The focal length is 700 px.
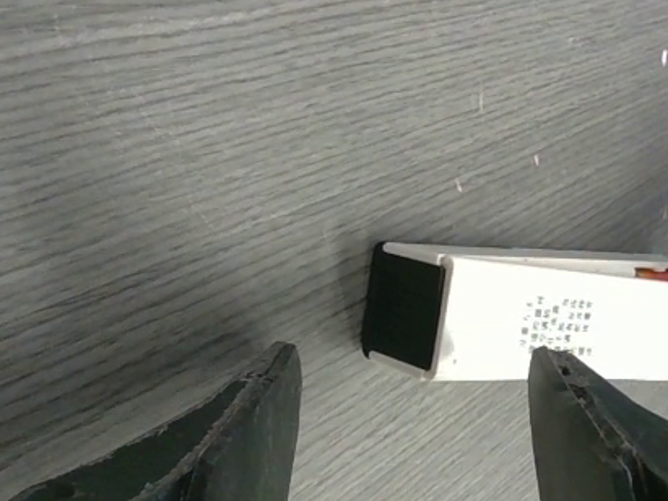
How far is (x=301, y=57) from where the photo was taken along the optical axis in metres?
0.147

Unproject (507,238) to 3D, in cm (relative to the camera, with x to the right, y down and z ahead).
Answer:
(5.2, -0.4, 20.3)

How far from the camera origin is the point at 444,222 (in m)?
0.185

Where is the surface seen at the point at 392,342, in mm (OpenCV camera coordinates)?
(14, 22, 167)

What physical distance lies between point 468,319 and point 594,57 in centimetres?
10.7

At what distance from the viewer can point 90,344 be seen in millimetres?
132

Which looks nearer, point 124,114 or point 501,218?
point 124,114

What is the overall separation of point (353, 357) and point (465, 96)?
72 mm

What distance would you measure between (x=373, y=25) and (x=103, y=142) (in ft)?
0.211

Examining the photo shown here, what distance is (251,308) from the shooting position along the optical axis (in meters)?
0.152

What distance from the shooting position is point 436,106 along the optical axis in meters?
0.174

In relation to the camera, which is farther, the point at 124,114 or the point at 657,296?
the point at 657,296

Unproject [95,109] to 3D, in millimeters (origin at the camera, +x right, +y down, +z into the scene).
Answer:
(-39, -23, 124)

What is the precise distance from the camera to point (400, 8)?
0.160 m

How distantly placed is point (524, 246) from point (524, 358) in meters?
0.053

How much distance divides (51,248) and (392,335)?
0.251 ft

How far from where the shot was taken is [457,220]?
188mm

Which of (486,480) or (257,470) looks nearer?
(257,470)

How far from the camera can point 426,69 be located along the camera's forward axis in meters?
0.169

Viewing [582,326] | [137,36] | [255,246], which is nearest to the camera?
[137,36]

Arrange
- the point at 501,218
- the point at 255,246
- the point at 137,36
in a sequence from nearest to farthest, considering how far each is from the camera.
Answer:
1. the point at 137,36
2. the point at 255,246
3. the point at 501,218

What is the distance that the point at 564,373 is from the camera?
0.381ft

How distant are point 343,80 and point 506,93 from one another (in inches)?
2.26
